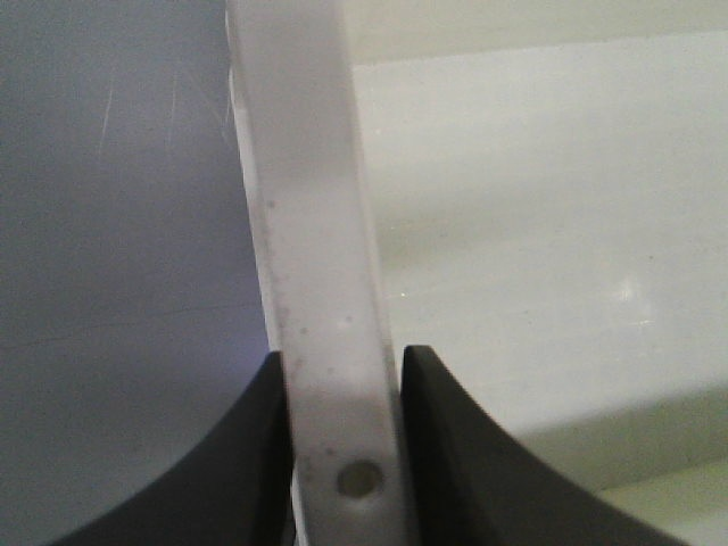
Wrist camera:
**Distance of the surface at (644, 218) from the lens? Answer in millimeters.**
about 325 millimeters

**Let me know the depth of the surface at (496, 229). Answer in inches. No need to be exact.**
about 12 inches

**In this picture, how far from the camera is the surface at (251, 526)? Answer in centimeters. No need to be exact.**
about 6 centimeters

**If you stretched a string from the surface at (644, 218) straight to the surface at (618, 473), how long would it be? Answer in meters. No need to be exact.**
about 0.14 meters

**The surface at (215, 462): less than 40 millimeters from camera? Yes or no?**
no

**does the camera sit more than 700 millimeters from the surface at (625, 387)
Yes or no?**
no

